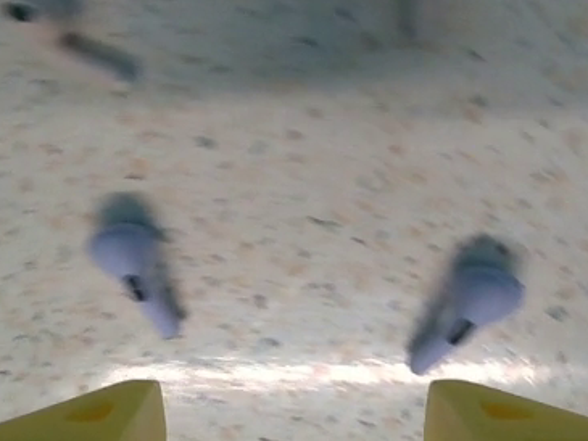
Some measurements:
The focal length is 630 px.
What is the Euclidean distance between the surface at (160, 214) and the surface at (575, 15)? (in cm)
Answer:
10.5
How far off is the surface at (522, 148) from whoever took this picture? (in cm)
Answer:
14.2
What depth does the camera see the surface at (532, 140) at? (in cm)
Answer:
14.1
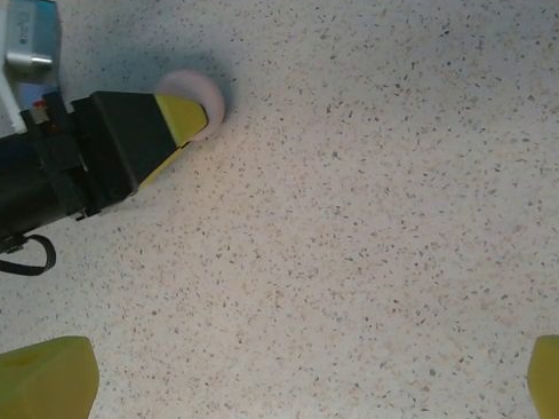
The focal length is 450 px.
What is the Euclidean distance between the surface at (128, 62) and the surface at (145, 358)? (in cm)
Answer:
24.2
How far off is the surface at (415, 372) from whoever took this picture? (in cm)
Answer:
25.8
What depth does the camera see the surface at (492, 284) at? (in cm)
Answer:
24.4
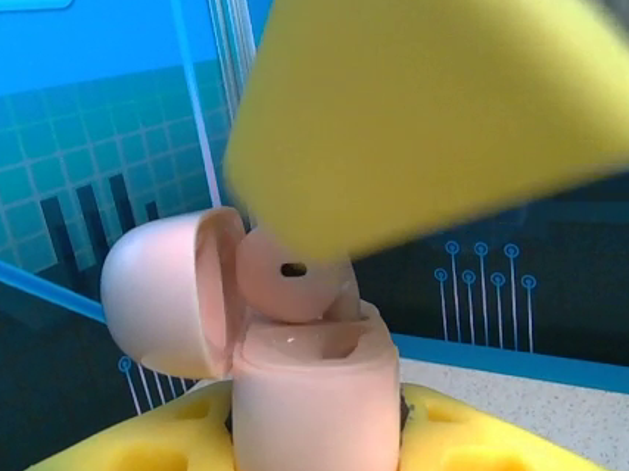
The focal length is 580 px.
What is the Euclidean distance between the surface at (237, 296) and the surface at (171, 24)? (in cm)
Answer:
69.2
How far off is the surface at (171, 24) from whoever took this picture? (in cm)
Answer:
69.5
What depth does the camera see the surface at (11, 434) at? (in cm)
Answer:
55.2
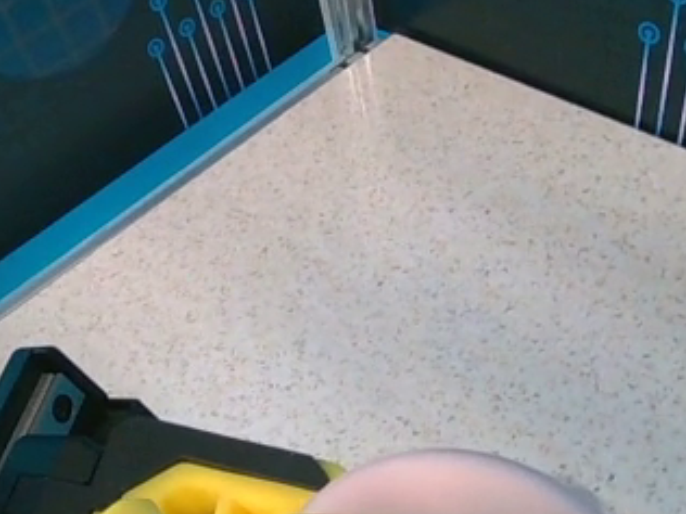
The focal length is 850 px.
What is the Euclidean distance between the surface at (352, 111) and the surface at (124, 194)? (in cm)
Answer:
22.8
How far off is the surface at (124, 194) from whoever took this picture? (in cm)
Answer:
78.9
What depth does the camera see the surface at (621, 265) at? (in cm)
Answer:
62.8
